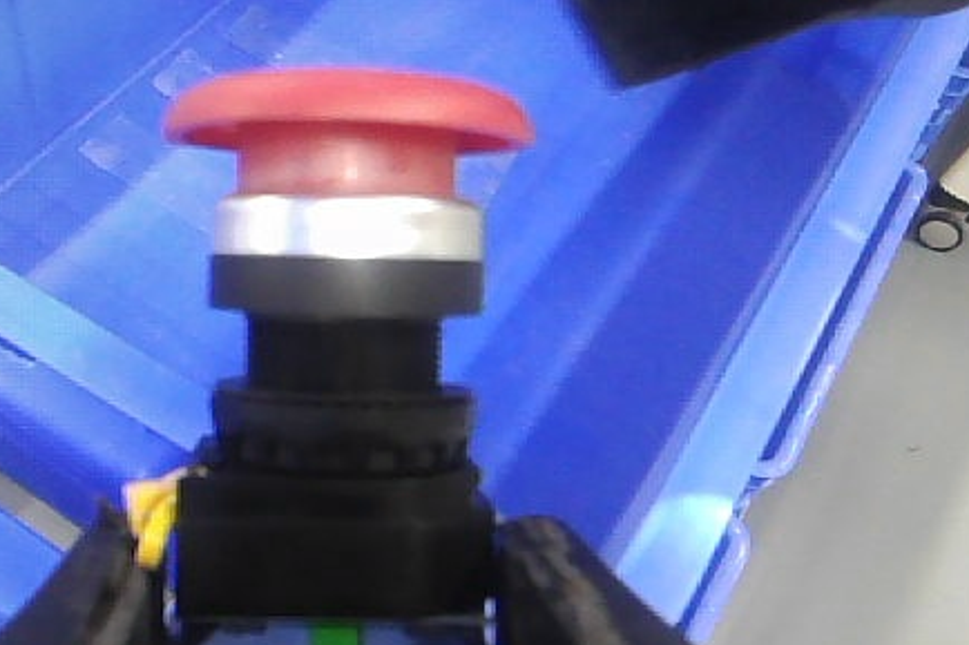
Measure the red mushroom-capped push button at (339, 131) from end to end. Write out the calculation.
Real span ≈ 3.8 cm
Edges: (166, 131), (532, 131)
Span in the image = 532 - 166 = 366 px
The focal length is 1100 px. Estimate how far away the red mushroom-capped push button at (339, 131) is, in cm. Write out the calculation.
Depth = focal length · real span / span in the image = 1100 · 3.8 / 366 = 11.4 cm
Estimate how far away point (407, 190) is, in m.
0.109
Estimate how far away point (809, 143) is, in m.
0.524
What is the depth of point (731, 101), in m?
0.539
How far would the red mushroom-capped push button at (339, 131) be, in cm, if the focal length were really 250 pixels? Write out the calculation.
Depth = focal length · real span / span in the image = 250 · 3.8 / 366 = 2.6 cm
